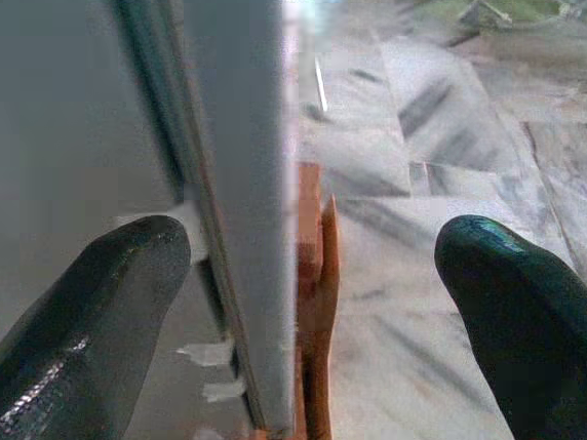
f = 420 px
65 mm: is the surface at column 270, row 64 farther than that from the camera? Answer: Yes.
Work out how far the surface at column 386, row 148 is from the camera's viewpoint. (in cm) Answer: 113.9 cm.
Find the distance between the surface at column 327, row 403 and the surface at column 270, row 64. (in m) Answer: 0.651 m.
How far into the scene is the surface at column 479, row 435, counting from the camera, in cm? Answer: 71.1 cm.
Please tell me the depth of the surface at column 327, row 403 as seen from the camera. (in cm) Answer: 66.3 cm.
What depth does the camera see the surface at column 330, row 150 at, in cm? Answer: 112.0 cm.
